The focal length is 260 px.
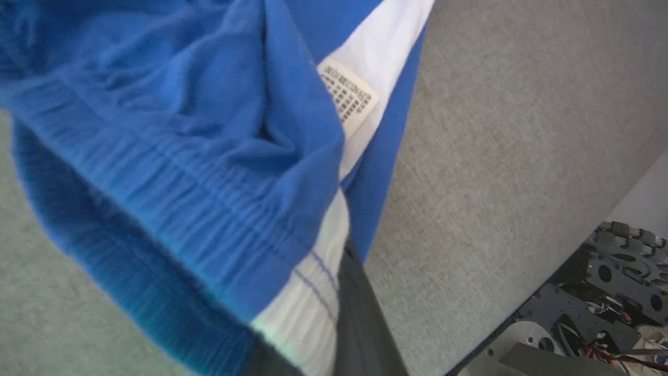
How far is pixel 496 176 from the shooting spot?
15.0 cm

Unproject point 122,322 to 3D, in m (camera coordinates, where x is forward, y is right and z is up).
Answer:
(0.109, -0.093, -0.063)

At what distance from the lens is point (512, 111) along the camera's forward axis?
0.512 ft

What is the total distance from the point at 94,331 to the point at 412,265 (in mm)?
151

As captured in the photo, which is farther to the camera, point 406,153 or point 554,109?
point 554,109

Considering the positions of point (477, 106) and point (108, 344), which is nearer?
point (108, 344)

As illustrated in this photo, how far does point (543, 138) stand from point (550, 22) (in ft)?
0.295

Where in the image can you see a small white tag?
[348, 96]

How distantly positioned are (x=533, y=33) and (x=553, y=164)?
9.1 centimetres

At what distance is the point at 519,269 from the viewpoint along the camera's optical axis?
154mm

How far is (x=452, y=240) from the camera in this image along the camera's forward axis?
0.141 meters

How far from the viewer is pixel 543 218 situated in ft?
0.522

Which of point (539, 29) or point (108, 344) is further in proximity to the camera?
point (539, 29)

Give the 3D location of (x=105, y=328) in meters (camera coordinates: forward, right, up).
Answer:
(0.107, -0.101, -0.065)

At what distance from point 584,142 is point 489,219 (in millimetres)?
97

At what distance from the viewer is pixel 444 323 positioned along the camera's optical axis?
0.140m

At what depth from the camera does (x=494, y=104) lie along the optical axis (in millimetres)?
154

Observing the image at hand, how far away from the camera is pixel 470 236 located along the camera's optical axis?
14.4 cm
